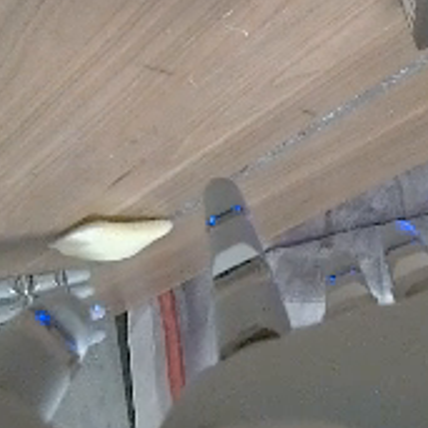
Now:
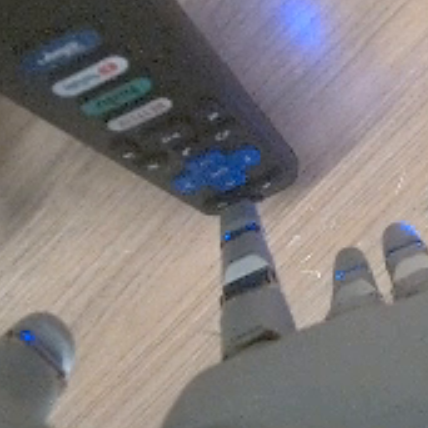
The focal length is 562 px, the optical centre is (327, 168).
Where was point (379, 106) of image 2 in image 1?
out of view
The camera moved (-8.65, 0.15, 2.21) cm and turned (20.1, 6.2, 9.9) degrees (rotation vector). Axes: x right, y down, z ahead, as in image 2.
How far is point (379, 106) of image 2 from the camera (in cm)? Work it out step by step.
Same point in image 1: out of view, so can't triangulate
Depth by eye ~ 24.2 cm
